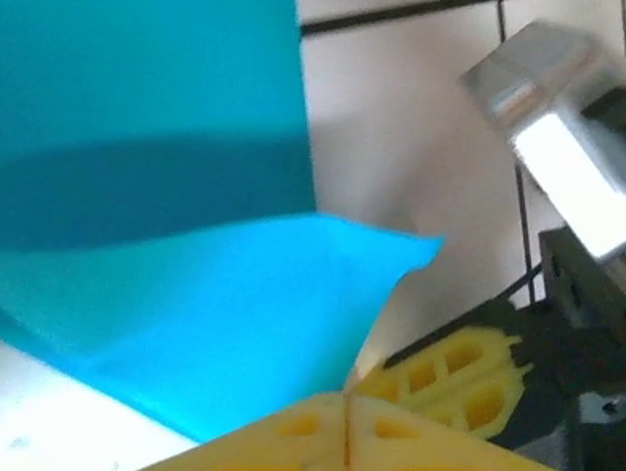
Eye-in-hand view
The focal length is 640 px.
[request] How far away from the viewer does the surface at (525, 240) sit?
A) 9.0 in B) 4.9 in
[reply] A
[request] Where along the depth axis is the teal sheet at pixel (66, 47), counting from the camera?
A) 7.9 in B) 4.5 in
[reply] B
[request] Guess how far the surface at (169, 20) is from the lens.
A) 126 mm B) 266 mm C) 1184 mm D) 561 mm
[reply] A
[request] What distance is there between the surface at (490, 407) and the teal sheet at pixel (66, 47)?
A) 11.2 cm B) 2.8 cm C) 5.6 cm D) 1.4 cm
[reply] A
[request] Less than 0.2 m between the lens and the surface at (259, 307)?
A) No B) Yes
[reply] B
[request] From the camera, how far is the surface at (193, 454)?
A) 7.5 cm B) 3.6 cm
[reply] A
